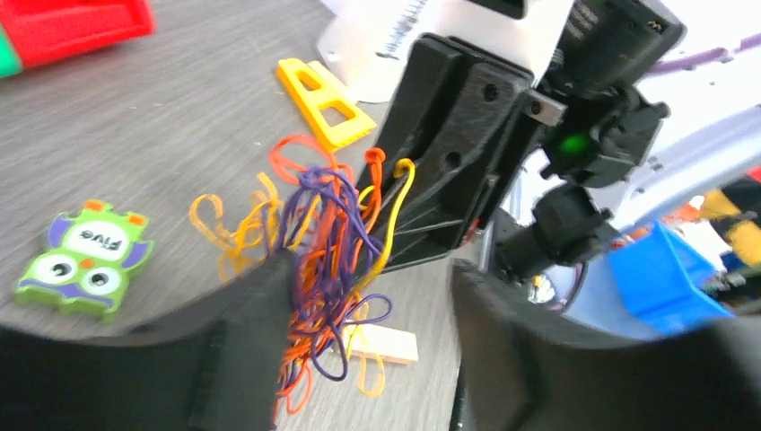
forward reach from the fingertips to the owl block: 34 millimetres.
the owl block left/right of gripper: Left.
